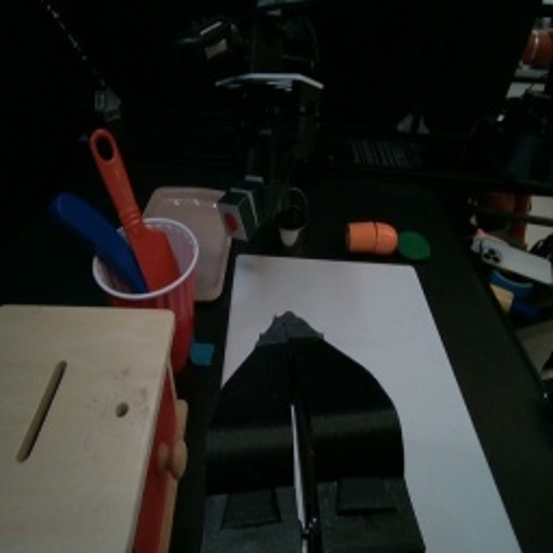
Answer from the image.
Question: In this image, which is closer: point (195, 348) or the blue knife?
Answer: The blue knife

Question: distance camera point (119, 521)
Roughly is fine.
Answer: 18cm

